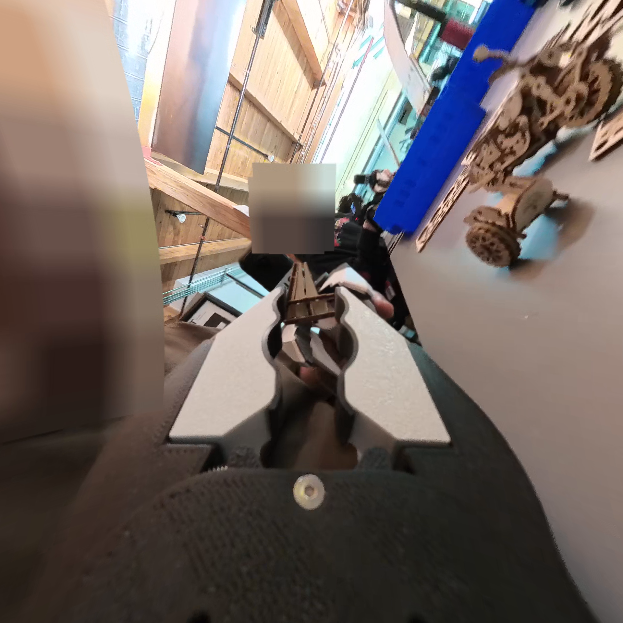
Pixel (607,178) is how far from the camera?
Approximately 0.133 meters
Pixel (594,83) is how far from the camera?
Approximately 0.155 meters
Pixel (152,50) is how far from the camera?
Approximately 1.865 meters
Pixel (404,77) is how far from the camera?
Approximately 1.182 meters
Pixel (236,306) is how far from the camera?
Approximately 4.638 meters
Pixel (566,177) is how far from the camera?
Approximately 0.166 meters
